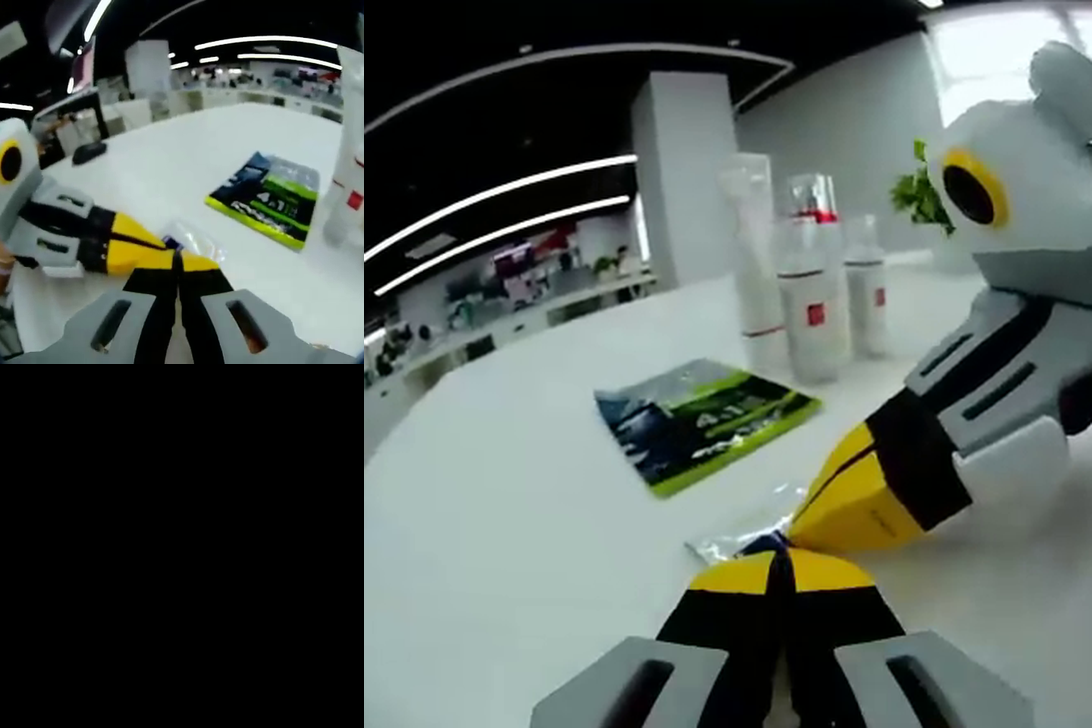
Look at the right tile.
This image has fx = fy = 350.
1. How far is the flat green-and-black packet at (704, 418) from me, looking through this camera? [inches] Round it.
9 inches
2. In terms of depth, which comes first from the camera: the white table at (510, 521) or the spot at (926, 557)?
the spot at (926, 557)
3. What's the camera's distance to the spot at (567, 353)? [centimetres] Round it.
53 centimetres
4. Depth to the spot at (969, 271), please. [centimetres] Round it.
70 centimetres
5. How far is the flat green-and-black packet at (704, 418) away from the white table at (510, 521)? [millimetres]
143 millimetres
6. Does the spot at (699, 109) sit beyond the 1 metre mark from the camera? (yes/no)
yes
